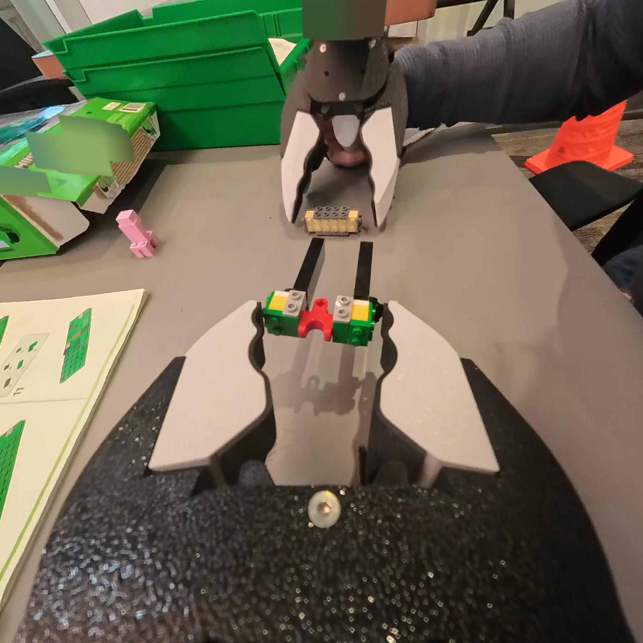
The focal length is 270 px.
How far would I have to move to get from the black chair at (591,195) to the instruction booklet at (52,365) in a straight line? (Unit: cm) 57.5 cm
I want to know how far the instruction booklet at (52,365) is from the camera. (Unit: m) 0.206 m
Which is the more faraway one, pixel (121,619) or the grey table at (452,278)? the grey table at (452,278)
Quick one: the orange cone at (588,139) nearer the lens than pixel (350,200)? nope
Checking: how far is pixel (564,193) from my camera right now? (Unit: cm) 33.1 cm
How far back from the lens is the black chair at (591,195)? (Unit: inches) 12.8 in
